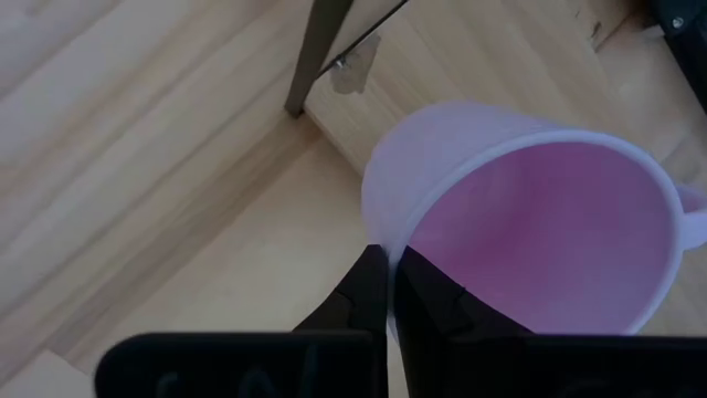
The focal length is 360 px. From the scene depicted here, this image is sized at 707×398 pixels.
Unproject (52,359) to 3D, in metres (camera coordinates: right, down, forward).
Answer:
(-0.189, 0.098, 0.220)

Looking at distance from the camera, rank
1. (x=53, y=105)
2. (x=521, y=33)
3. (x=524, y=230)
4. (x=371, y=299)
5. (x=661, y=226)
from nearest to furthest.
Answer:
(x=371, y=299)
(x=661, y=226)
(x=524, y=230)
(x=53, y=105)
(x=521, y=33)

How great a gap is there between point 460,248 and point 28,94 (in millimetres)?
253

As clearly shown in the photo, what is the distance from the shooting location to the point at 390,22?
0.218 m

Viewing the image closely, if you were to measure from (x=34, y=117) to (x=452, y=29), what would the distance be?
258mm

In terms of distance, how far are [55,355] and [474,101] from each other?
31.4cm

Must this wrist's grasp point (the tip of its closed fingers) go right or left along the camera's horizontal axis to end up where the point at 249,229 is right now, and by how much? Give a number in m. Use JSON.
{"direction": "left", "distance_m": 0.084}

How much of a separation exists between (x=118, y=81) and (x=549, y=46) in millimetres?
289

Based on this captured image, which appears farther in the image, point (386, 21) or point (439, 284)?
point (386, 21)

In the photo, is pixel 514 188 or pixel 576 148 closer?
pixel 576 148

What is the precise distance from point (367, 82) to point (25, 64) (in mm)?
195

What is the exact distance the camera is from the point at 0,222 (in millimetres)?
206

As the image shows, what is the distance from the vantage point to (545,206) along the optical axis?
144mm

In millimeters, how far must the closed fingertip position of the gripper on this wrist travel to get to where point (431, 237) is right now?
59

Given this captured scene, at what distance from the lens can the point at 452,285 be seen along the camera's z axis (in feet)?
0.249

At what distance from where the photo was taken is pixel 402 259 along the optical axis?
0.092m

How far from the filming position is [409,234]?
0.088m

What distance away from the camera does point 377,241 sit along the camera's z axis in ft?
0.355

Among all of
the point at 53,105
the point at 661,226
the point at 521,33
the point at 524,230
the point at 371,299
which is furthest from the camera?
the point at 521,33

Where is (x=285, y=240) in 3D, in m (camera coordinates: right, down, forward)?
(-0.050, 0.027, 0.253)

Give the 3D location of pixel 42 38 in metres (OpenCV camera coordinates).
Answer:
(-0.179, -0.094, 0.202)

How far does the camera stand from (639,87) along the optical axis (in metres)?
0.335

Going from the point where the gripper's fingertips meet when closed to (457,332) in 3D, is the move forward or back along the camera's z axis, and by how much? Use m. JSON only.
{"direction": "back", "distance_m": 0.051}

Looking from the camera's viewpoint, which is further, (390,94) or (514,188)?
(390,94)

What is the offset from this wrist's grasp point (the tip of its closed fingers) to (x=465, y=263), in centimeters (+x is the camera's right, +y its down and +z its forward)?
(3.9, 0.8, 4.9)

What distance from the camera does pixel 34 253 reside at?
21.2 cm

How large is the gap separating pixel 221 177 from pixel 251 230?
0.041m
